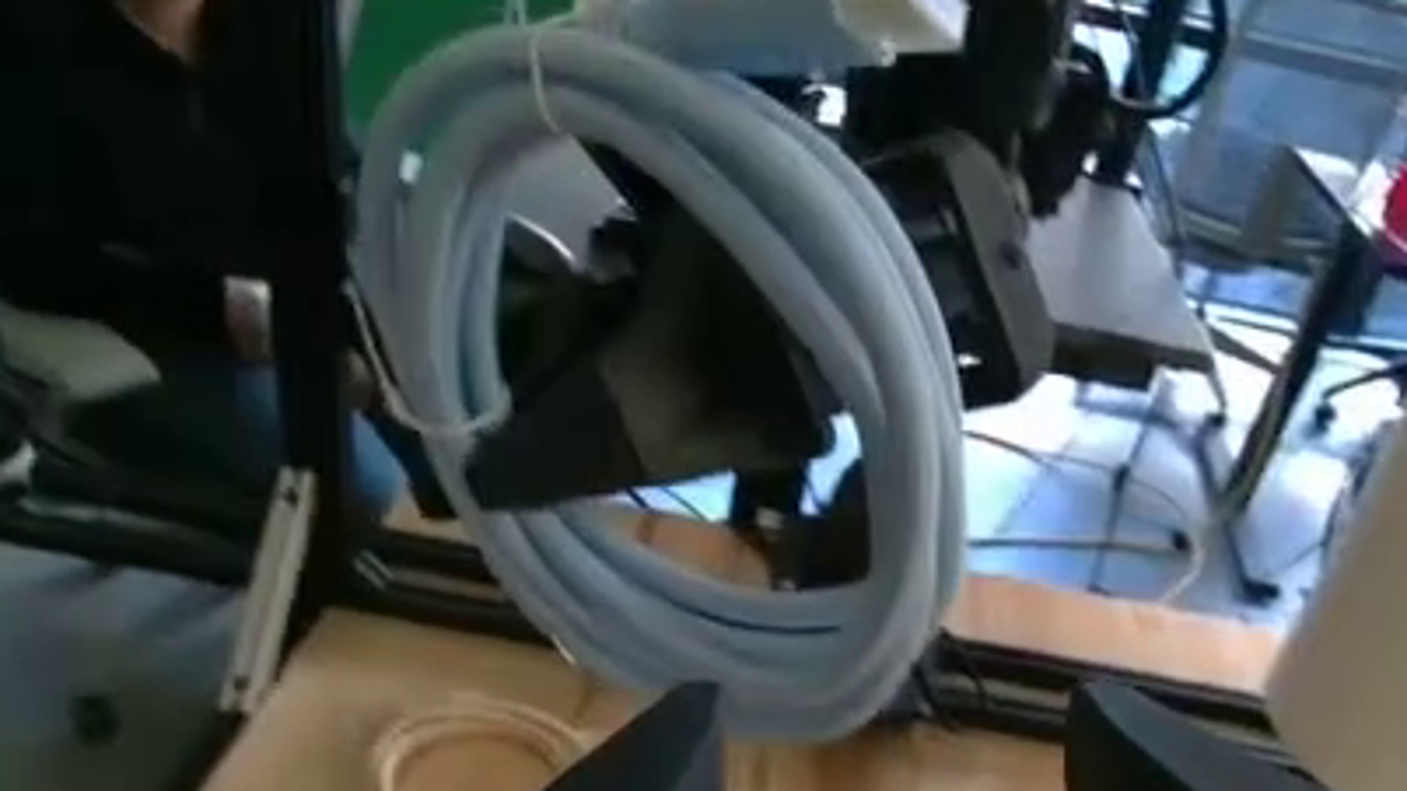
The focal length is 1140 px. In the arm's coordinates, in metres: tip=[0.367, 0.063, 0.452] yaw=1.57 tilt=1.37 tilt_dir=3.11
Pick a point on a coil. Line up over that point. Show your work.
Coil: at (680, 390)
Where the gripper would land: below the image
Offset right in the image ≈ -0.033 m
Offset up in the image ≈ 0.147 m
Image right, in the arm's axes = (cos(yaw), sin(yaw)) = (cos(1.57), sin(1.57)) = (0.001, 1.000)
Image up, in the arm's axes = (-sin(yaw), cos(yaw)) = (-1.000, 0.001)
Move = offset right × image right + offset up × image up = -0.033 × (0.001, 1.000) + 0.147 × (-1.000, 0.001) = (-0.147, -0.033) m
Target = tip + move = (0.367, 0.063) + (-0.147, -0.033) = (0.220, 0.030) m
Length of the move = √((-0.147)² + (-0.033)²) = 0.151 m
Already lined up (within 0.02 m)? 0.151 ≥ 0.02, so no
